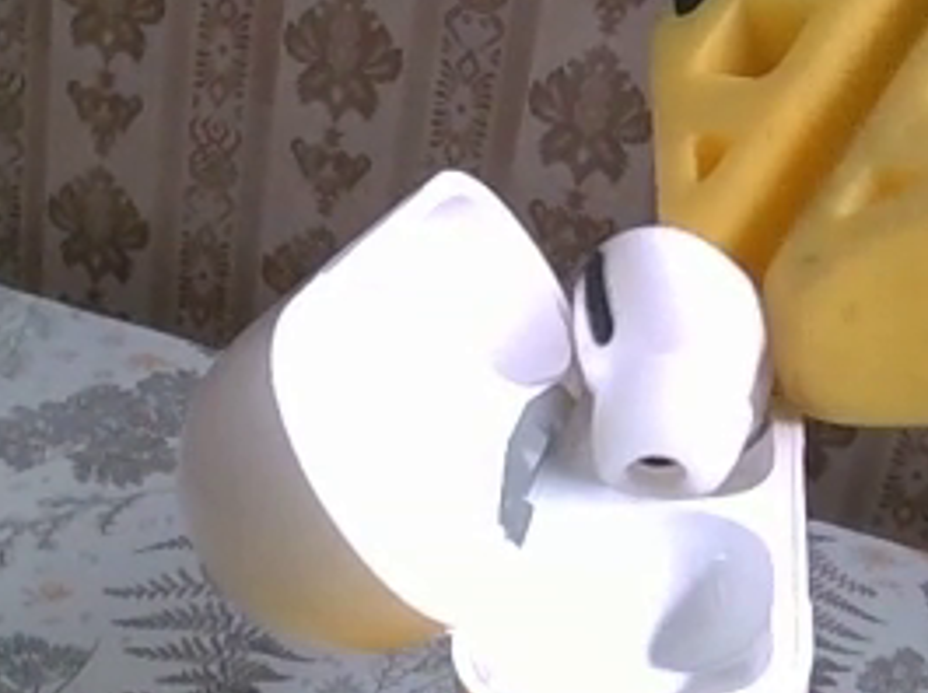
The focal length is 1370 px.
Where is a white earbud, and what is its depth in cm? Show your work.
Location: (667, 316)
Edge pixels: (579, 362), (765, 362)
Span in pixels = 765 - 579 = 186 px
Actual span ≈ 1.5 cm
Depth = focal length * actual span / span in pixels = 1370 * 1.5 / 186 = 11.0 cm
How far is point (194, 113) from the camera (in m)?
0.771
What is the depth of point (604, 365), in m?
0.104
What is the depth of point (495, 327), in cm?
10.7
